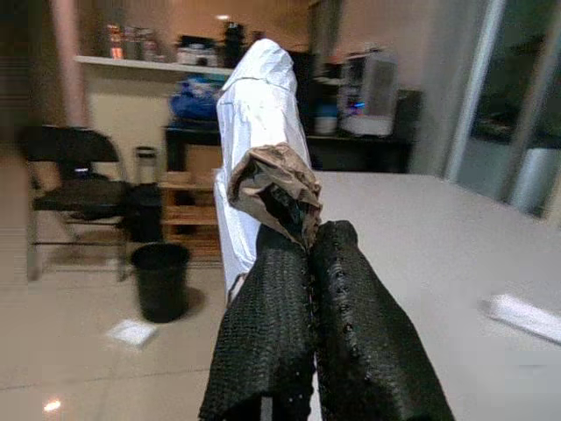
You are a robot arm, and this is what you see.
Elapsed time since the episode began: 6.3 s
**Question:** Judging from the image, how far is the brown crumpled scrap at (276, 188) from the surface at (261, 82) (millimetres)? Format: JSON
**Answer:** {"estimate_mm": 84}

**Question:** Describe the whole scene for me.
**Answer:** A dark gripper holds a crumpled brown scrap, with a long white wrapped object rising behind it. To the right is a broad pale tabletop with a white item on it, and to the left is a tiled floor with a black folding chair and a dark bin. A cluttered dark desk and a shelf of small items stand in the blurry background.

**Question:** Between the brown crumpled scrap at (276, 188) and the white strip at (526, 318), what's closest to the camera? Format: JSON
**Answer:** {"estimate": "brown crumpled scrap"}

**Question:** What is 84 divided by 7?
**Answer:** 12

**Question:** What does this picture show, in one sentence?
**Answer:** A black gripper is holding a crumpled brown scrap beside a pale table in a cluttered indoor room.

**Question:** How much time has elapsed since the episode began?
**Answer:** 6.3 s

